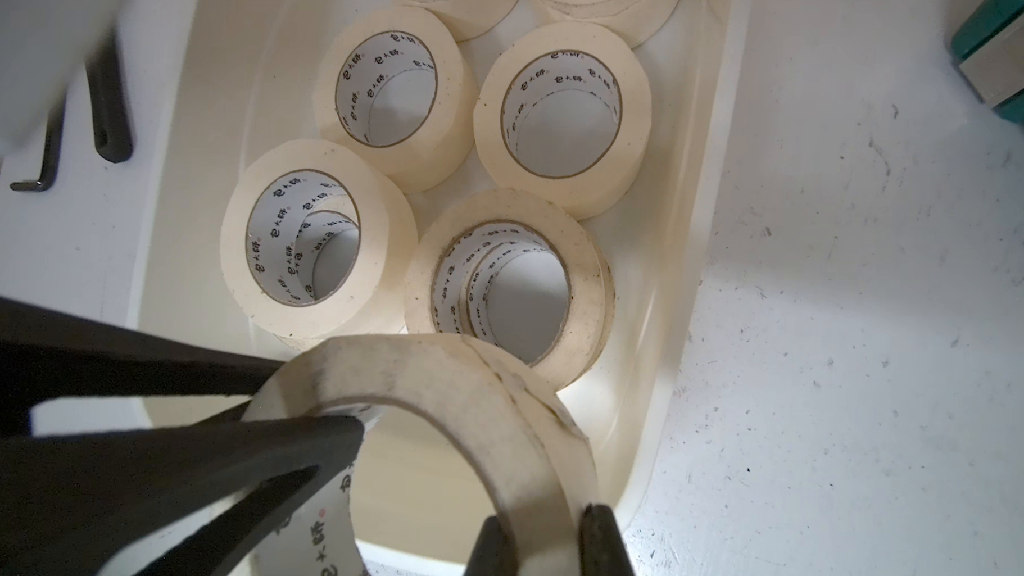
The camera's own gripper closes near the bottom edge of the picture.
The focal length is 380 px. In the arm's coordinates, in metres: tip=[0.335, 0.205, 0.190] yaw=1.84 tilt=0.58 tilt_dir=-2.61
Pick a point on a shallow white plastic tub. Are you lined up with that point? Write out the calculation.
Shallow white plastic tub: at (259, 35)
Where the gripper would land: (555, 543)
Error right in the image ≈ -0.236 m
Error up in the image ≈ 0.263 m
Image right, in the arm's axes = (cos(yaw), sin(yaw)) = (cos(1.84), sin(1.84)) = (-0.266, 0.964)
Image up, in the arm's axes = (-sin(yaw), cos(yaw)) = (-0.964, -0.266)
Move = error right * image right + error up * image up = -0.236 * (-0.266, 0.964) + 0.263 * (-0.964, -0.266) = (-0.191, -0.297) m
Goal = tip + move = (0.335, 0.205) + (-0.191, -0.297) = (0.144, -0.092) m
Distance to move = sqrt((-0.191)^2 + (-0.297)^2) = 0.353 m
Lined up (within 0.02 m)? 0.353 >= 0.02, so no
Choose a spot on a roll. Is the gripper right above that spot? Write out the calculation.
Roll: at (571, 56)
Where the gripper would land: (555, 543)
Error right in the image ≈ -0.007 m, after correcting for the viewing angle (in raw pixels, the point is right of the landing spot)
Error up in the image ≈ 0.229 m
Image right, in the arm's axes = (cos(yaw), sin(yaw)) = (cos(1.84), sin(1.84)) = (-0.266, 0.964)
Image up, in the arm's axes = (-sin(yaw), cos(yaw)) = (-0.964, -0.266)
Move = error right * image right + error up * image up = -0.007 * (-0.266, 0.964) + 0.229 * (-0.964, -0.266) = (-0.219, -0.068) m
Goal = tip + move = (0.335, 0.205) + (-0.219, -0.068) = (0.116, 0.137) m
Distance to move = sqrt((-0.219)^2 + (-0.068)^2) = 0.229 m
Lined up (within 0.02 m)? 0.229 >= 0.02, so no
